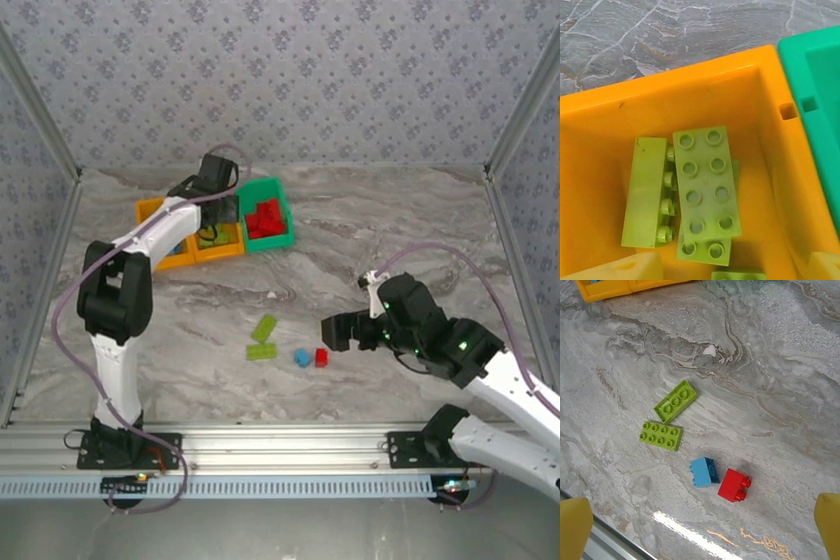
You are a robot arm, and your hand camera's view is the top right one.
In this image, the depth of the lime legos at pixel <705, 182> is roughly 16 cm.
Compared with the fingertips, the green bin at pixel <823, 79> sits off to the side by 5 cm to the right.
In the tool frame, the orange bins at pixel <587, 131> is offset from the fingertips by 7 cm to the left, 2 cm up and 7 cm forward.
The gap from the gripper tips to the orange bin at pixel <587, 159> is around 11 cm.
